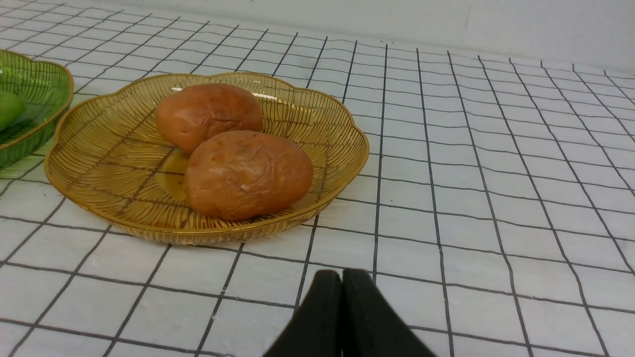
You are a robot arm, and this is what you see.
3D dist the amber plate at (99, 163) to pixel (444, 173): 31.0 centimetres
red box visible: no
lens-to-pixel (573, 133) distance: 52.0 centimetres
